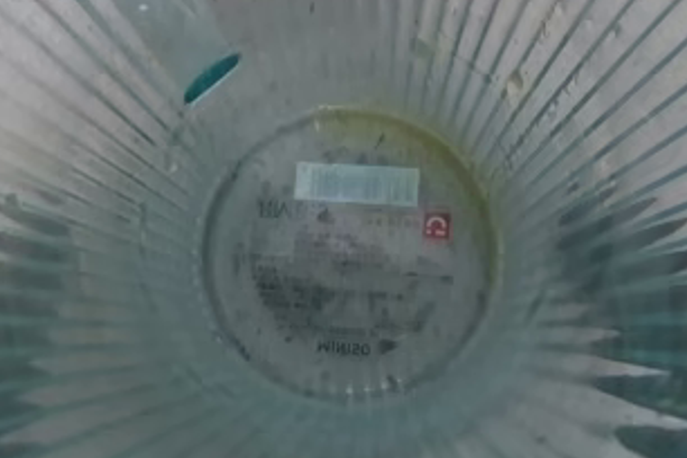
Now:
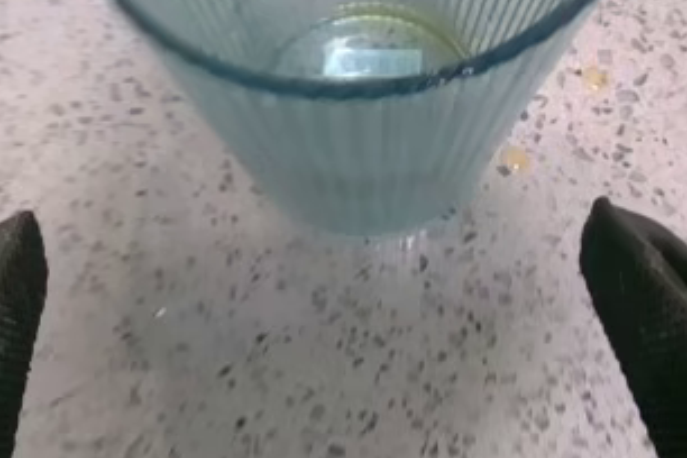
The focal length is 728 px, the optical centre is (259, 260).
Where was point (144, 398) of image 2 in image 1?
out of view
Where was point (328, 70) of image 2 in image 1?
[301, 192]
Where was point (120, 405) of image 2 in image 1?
out of view
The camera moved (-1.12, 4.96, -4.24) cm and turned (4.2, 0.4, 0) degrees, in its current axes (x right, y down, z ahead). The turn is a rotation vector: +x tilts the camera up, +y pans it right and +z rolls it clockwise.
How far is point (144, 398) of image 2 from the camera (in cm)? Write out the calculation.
Same point in image 1: out of view, so can't triangulate
Estimated depth ≈ 19.6 cm
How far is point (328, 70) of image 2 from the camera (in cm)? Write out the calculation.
Same point in image 1: (301, 192)
Lens distortion: small
With the camera's turn undone = (301, 192) rotated by (-4.2, -0.4, 0) degrees = (296, 246)
Parallax in y = 246 - 70 = 176 px
Pixels from centre = 246 - 260 = -14 px
Depth = (focal length × move down - pixels from centre × move ahead) / parallax = (728 × 4.96 - (-14) × (-4.24)) / 176 = (3610.88 - 59.36) / 176 = 3551.52 / 176 = 20.2 cm
